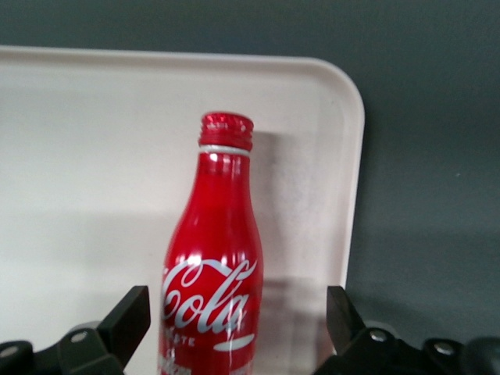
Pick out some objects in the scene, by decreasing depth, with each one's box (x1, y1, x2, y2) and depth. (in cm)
- white plastic tray: [0, 47, 364, 375], 21.9 cm
- red coca-cola bottle: [159, 112, 263, 375], 13.9 cm

